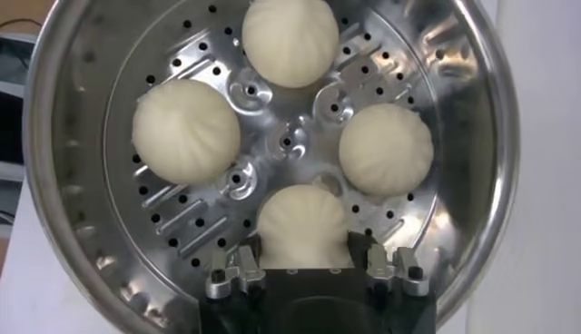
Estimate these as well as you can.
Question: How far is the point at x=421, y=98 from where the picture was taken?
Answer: 254 mm

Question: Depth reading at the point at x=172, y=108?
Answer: 190 mm

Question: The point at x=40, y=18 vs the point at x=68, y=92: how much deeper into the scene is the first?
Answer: 866 mm

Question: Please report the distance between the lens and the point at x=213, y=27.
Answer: 245 mm

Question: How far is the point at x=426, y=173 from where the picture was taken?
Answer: 227 mm

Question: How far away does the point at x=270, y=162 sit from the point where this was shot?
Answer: 246 mm

